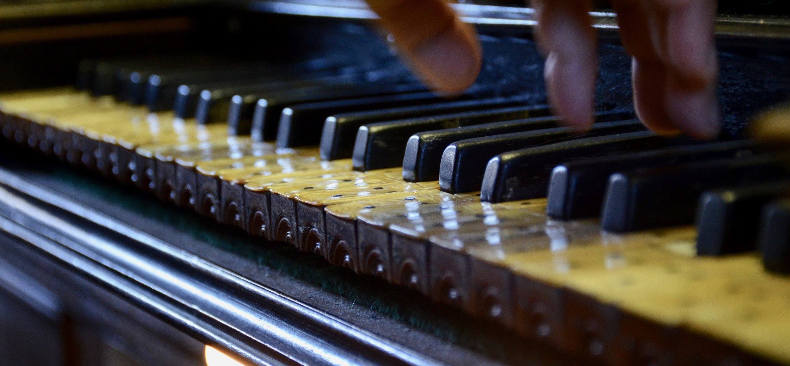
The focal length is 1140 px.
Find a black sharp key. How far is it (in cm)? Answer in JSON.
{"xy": [439, 141], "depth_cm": 30.9}
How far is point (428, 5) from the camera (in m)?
0.264
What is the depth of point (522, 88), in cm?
37.7
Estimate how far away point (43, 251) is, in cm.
39.6
